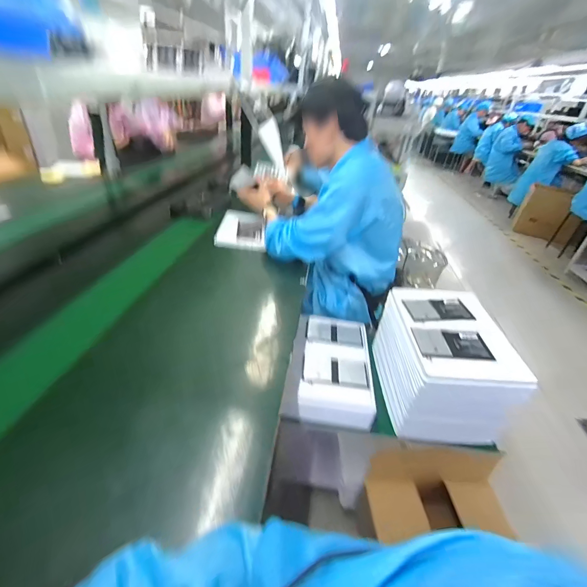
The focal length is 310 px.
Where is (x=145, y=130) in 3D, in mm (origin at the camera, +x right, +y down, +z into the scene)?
(-1065, -1176, 2236)

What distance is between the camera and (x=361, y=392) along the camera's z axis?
0.782 meters

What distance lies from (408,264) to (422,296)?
32.47 inches

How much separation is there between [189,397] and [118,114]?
6.734 ft

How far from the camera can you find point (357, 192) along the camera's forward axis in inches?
34.87

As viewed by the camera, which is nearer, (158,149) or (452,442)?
(452,442)

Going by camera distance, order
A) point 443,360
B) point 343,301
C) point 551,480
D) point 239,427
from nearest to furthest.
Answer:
1. point 239,427
2. point 443,360
3. point 343,301
4. point 551,480

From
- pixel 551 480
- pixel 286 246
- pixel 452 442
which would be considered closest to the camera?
pixel 452 442

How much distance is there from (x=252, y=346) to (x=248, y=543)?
413 millimetres

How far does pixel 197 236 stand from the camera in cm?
101.8

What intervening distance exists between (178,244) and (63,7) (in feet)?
3.570

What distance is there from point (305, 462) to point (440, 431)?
50.6 centimetres

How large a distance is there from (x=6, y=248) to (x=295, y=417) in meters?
0.955

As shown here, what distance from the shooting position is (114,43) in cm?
135.0

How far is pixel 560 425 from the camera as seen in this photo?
139.0cm

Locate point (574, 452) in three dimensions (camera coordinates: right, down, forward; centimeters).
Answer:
(122.5, 69.3, 134.8)

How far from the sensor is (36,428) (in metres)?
0.450

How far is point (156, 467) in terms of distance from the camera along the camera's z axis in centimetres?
48.3

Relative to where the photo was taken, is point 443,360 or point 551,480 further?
point 551,480

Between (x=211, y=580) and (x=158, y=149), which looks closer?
(x=211, y=580)

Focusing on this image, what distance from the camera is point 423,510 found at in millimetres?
787

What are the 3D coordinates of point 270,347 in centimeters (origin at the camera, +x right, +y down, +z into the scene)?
(-5.2, 12.5, 71.3)

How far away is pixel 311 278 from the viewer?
112.3 centimetres
